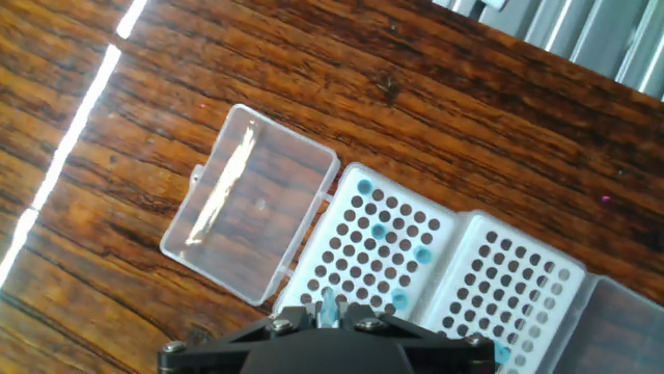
1. Does pixel <448, 270> fall at a range of less than 0.4 m from the camera? (Y/N)
Y
2. Tell me the distance from the camera to pixel <43, 149>. Give it in metres. A rough figure will do.
0.38
3. am i right that pixel <93, 300> is further from camera than pixel <525, 345>
(Y/N)
Y
4. Estimate how far from the lens pixel <606, 21> is. Give it in metres. A rough figure will do.
0.37
5. How much is the distance from pixel <43, 149> to pixel <93, 300> in metres? A rough figure will do.
0.13
